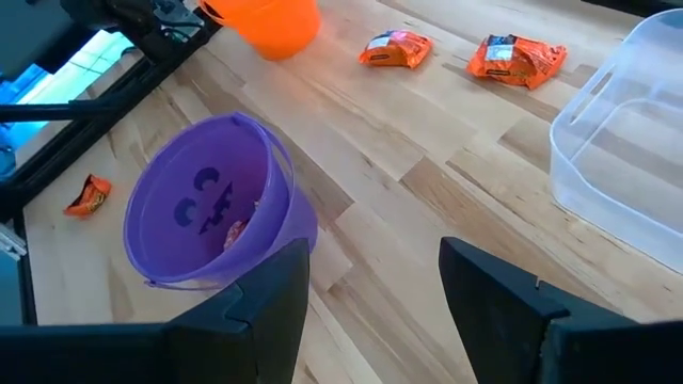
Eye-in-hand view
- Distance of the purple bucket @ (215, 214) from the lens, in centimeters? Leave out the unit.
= 37.4
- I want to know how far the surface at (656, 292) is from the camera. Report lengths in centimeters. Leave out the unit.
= 23.7
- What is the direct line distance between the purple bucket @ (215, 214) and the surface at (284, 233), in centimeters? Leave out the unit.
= 13.5
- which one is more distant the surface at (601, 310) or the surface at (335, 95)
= surface at (335, 95)
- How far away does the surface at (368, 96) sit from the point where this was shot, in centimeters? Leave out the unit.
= 41.1
